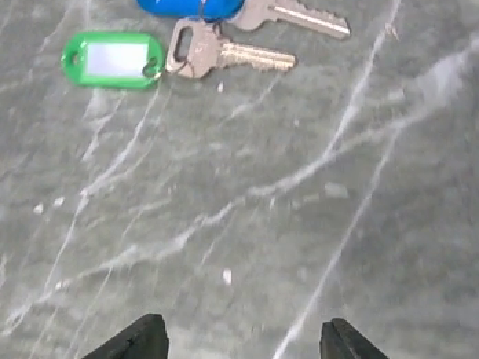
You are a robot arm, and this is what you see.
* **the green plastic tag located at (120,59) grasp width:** 1 inch
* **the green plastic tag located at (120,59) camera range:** 9 inches
